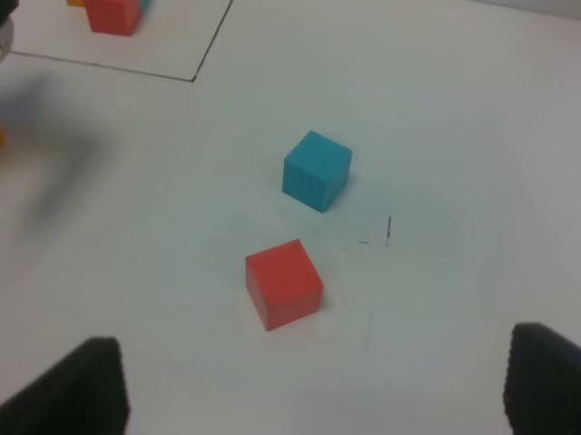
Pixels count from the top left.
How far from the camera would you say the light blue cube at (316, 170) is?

413 millimetres

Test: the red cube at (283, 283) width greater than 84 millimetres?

no

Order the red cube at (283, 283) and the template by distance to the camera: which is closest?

the red cube

